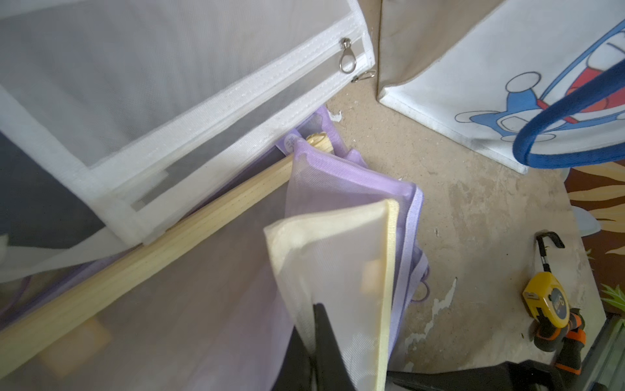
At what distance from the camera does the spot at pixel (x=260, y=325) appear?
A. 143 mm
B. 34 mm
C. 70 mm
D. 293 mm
A.
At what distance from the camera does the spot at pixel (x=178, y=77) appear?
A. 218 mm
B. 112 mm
B.
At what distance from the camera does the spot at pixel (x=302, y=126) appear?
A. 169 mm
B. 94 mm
A.
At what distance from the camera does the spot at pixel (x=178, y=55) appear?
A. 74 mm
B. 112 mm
B.
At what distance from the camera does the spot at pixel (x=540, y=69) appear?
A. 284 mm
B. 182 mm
B.
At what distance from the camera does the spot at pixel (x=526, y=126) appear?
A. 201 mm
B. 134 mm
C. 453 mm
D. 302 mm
A.
